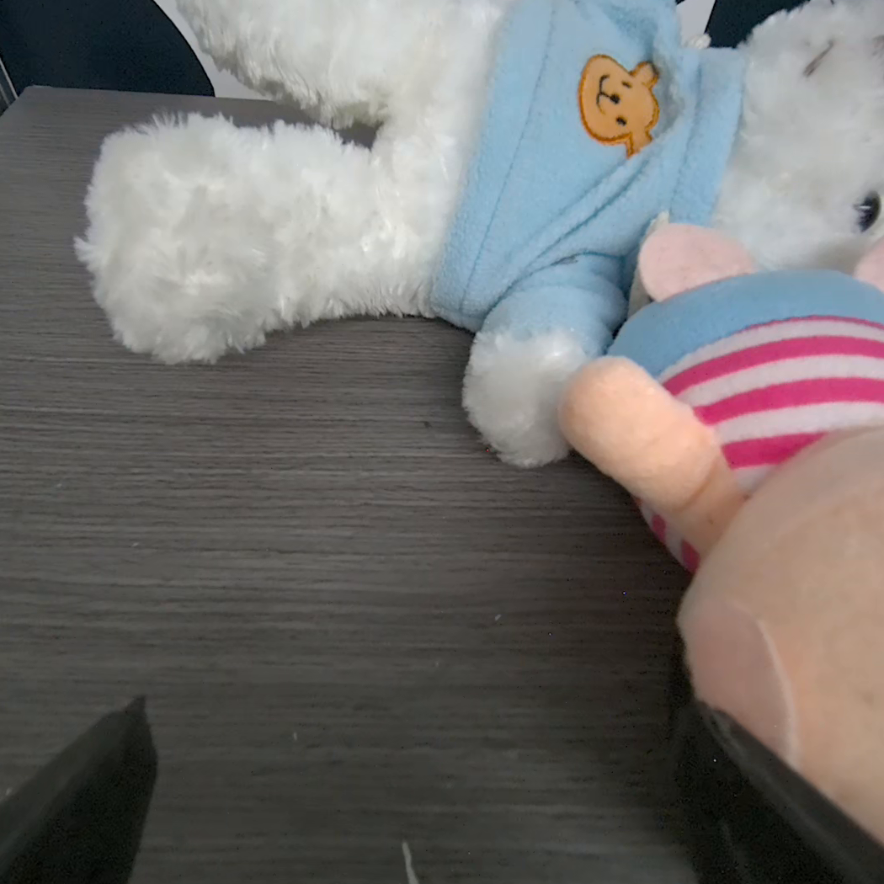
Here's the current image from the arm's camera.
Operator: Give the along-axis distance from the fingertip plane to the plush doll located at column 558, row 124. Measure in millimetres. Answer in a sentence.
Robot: Moving straight along its axis, the tool tip reaches the level of the plush doll located at column 558, row 124 after 132 millimetres.
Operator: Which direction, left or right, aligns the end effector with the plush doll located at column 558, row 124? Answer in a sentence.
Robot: Relative to the gripper, the plush doll located at column 558, row 124 is on the right.
